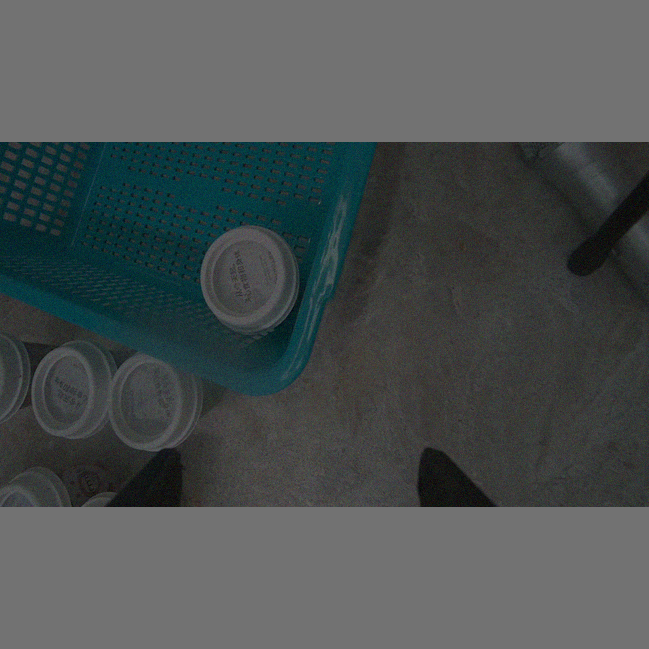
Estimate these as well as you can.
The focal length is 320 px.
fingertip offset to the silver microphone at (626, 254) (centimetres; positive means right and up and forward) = [22, 1, 14]
